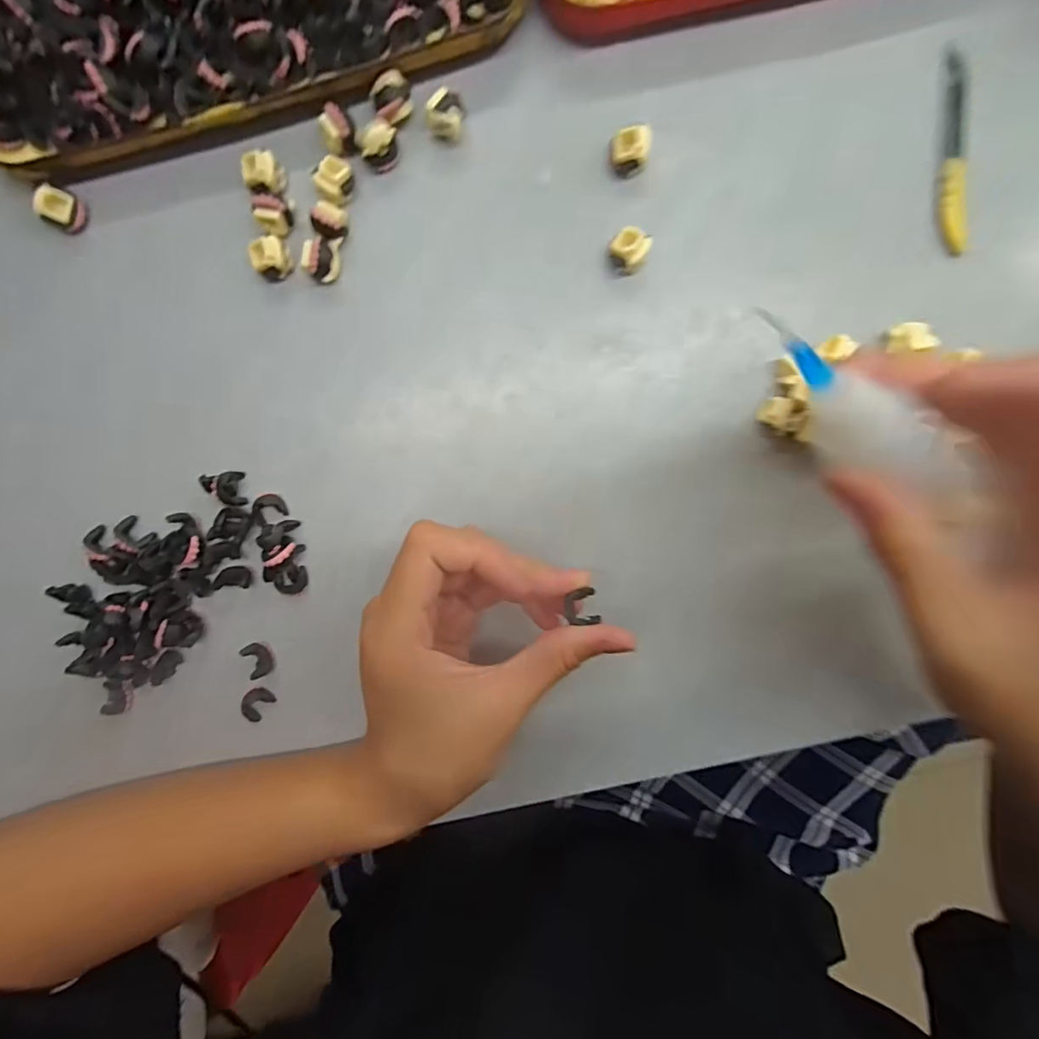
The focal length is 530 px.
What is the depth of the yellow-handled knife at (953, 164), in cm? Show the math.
Edges: (952, 46), (950, 256)
Physical span across the view: about 8.7 cm
Span in pixels = sqrt((952 - 950)^2 + (256 - 46)^2) = 210 px
Depth = focal length * physical span / span in pixels = 530 * 8.7 / 210 = 22.0 cm
